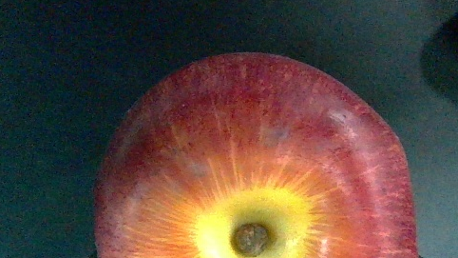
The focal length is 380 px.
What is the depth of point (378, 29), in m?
0.178
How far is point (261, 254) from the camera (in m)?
0.072
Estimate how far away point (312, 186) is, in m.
0.069
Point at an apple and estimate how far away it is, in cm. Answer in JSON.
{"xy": [257, 237], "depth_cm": 7.2}
